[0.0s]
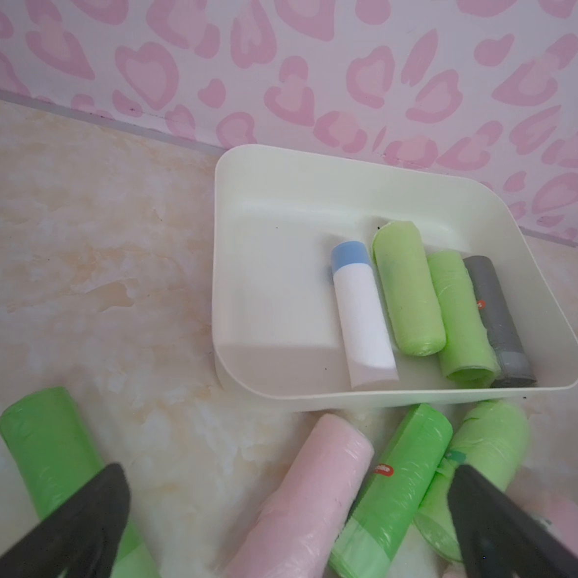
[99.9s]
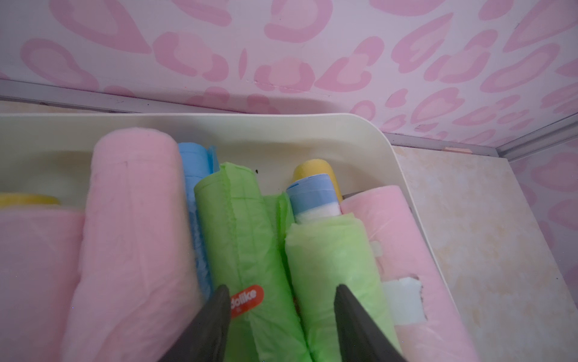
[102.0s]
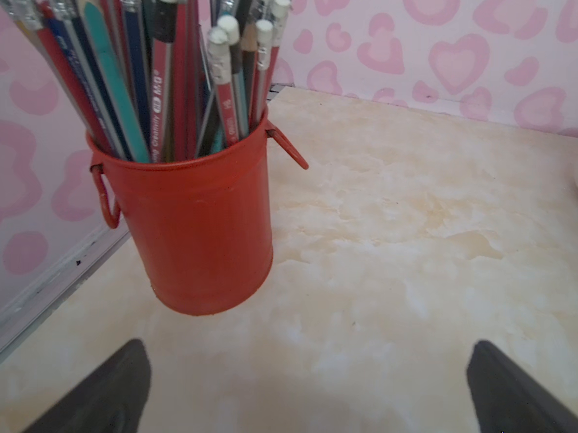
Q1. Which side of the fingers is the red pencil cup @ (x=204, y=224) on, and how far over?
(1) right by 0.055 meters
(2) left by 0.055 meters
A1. 2

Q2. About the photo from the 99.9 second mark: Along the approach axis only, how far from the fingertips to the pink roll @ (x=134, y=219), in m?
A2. 0.014 meters.

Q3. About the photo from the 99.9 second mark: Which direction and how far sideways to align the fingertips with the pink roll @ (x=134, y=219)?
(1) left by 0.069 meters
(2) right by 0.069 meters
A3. 1

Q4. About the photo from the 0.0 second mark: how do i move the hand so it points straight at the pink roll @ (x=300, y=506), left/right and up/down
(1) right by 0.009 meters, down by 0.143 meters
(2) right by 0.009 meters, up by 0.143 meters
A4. 1

